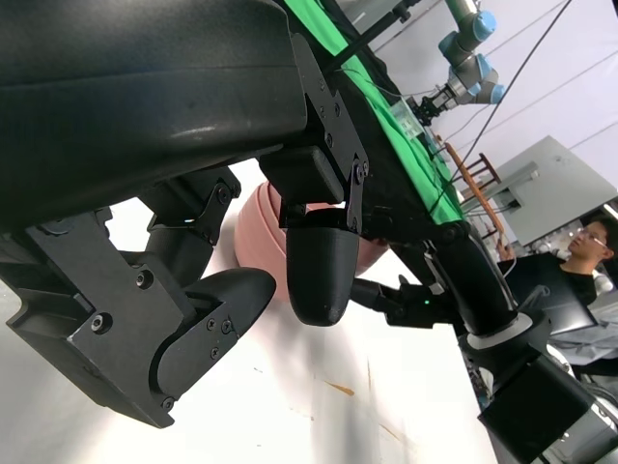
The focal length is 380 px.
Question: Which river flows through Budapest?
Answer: The Danube

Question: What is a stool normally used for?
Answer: Sitting on

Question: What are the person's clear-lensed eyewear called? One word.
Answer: Glasses

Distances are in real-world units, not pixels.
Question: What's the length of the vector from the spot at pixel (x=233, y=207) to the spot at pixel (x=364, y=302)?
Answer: 16.4 centimetres

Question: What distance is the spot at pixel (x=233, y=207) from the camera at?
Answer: 38.7 centimetres

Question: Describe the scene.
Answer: Black robotic fingers are close to a pink, rounded object on a white surface. Another black robotic hand is on the far side, with a strip of green fabric behind it. In the background there is a blue and grey robot arm, a wooden stool and someone wearing glasses.

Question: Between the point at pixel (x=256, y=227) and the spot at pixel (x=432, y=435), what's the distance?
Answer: 36.1 centimetres

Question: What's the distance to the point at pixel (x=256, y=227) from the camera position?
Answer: 30.0 centimetres

